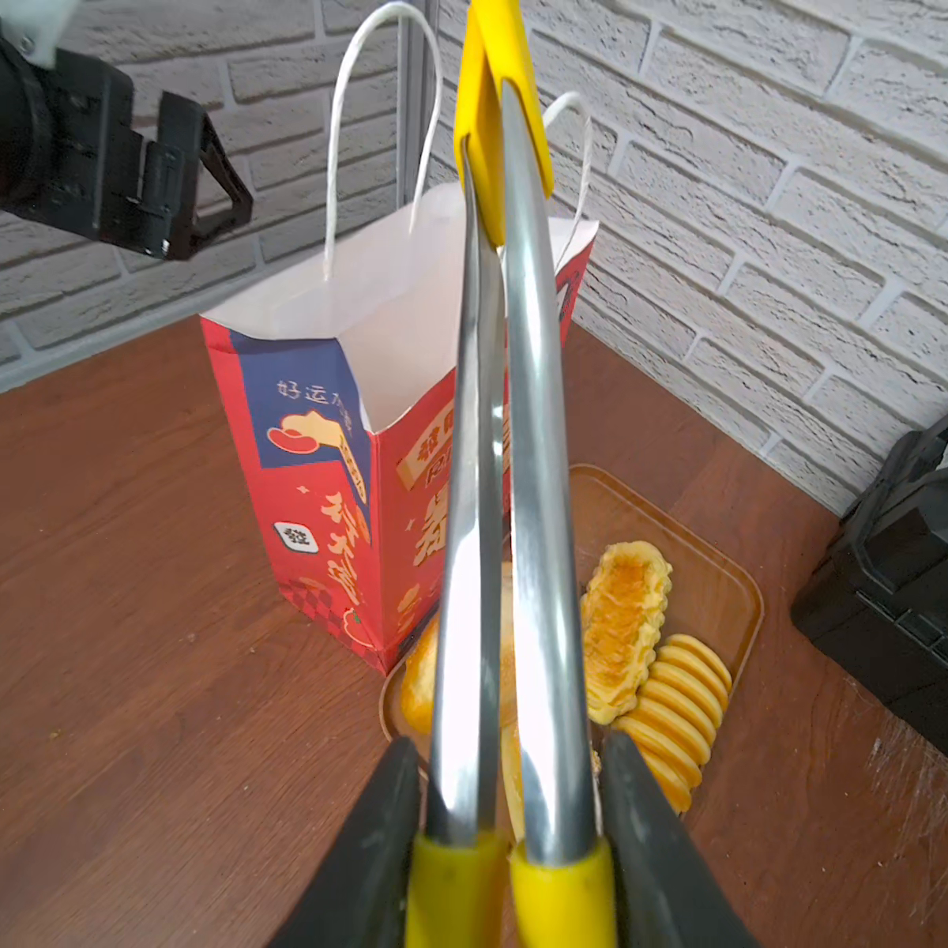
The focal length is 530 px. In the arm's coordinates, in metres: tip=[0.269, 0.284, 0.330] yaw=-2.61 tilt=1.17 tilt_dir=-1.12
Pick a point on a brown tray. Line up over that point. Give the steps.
Brown tray: at (717, 597)
Going straight down, the gripper lands at: (520, 769)
Offset right in the picture ≈ 0.246 m
Offset up in the picture ≈ 0.210 m
Picture right, in the arm's axes = (cos(yaw), sin(yaw)) = (cos(-2.61), sin(-2.61)) = (-0.862, -0.507)
Picture up, in the arm's axes = (-sin(yaw), cos(yaw)) = (0.507, -0.862)
Move = offset right × picture right + offset up × picture up = 0.246 × (-0.862, -0.507) + 0.210 × (0.507, -0.862) = (-0.106, -0.306) m
Goal = tip + move = (0.269, 0.284) + (-0.106, -0.306) = (0.163, -0.022) m
Distance to move = √((-0.106)² + (-0.306)²) = 0.324 m
Already lined up (within 0.02 m)? 0.324 ≥ 0.02, so no
